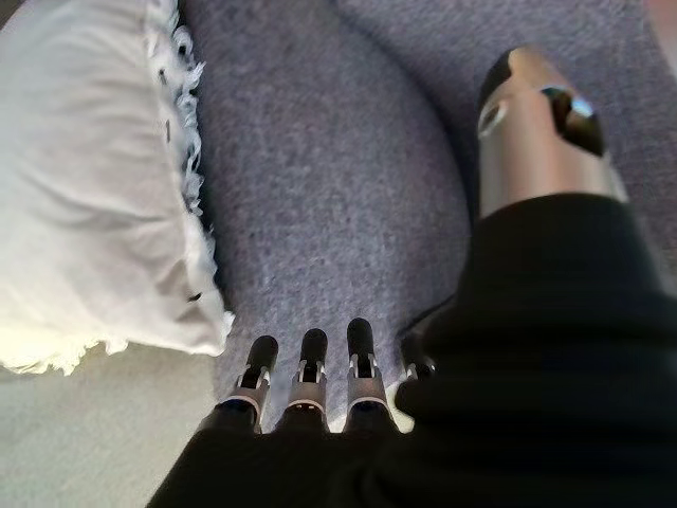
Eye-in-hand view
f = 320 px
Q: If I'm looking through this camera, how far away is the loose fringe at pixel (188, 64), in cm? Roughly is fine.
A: 32
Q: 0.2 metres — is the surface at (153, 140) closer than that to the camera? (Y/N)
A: N
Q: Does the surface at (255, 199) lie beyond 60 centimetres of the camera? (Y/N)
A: N
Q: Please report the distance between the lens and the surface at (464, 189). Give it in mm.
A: 665
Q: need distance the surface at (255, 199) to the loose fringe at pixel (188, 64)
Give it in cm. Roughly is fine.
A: 16
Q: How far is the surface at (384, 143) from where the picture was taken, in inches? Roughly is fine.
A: 17
